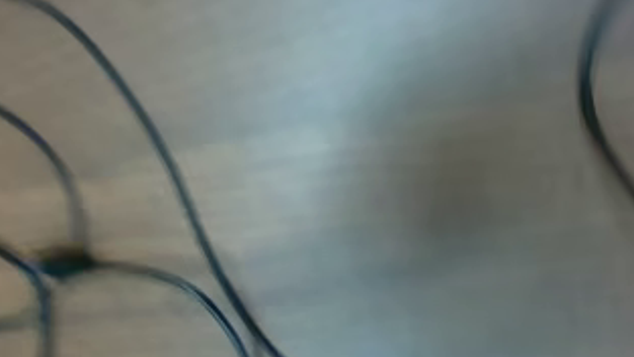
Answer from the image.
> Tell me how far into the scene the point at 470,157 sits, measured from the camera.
32 cm
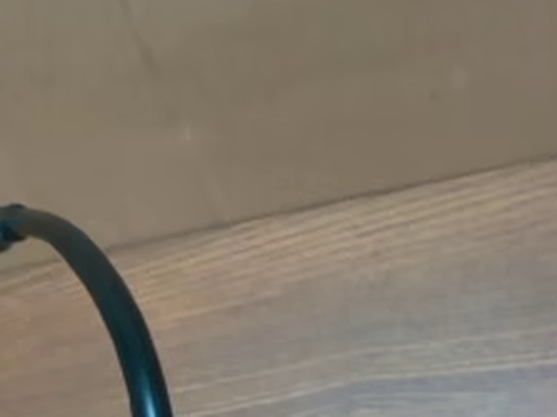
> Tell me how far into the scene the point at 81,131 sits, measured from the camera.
56 cm
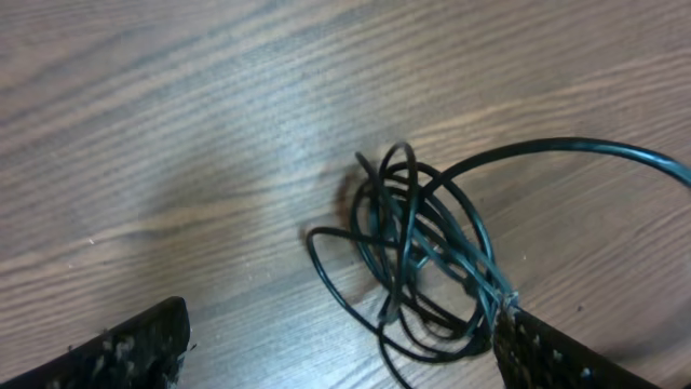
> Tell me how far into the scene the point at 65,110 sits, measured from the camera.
22 cm
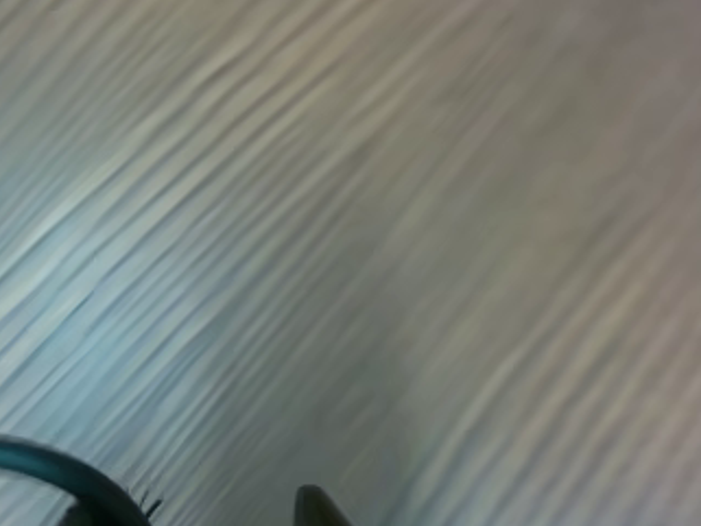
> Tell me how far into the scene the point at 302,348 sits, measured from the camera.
26 cm
